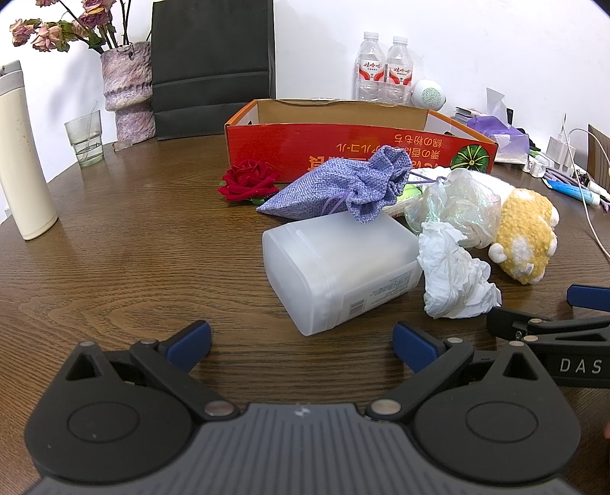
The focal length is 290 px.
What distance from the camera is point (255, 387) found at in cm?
12.9

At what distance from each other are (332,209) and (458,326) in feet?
0.380

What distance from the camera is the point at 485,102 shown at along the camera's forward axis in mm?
554

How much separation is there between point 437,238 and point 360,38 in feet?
1.925

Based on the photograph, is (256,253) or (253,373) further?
(256,253)

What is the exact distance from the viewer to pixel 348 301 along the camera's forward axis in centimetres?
14.2

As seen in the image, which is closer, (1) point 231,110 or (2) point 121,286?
(2) point 121,286

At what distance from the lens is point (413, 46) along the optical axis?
1.602 ft

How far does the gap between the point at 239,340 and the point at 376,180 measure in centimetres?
12.1

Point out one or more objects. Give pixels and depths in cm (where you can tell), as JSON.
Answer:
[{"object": "black paper bag", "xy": [214, 65], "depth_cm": 43.5}, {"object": "purple drawstring pouch", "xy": [343, 187], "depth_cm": 17.9}, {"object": "red cardboard box", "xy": [343, 149], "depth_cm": 28.4}, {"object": "glass", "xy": [85, 137]}, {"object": "iridescent plastic bag", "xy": [458, 206], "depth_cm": 18.3}, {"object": "frosted plastic jar", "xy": [336, 267], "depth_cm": 14.3}]

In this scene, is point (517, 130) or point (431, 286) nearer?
point (431, 286)

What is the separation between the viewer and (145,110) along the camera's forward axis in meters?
0.502

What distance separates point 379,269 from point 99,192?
0.389 m

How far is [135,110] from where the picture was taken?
486 mm

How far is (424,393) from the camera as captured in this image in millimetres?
64

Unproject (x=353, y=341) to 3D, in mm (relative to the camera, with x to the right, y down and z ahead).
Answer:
(28, 48, 152)

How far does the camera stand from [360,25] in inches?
18.39

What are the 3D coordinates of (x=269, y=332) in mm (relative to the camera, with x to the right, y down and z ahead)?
(-20, 44, 157)
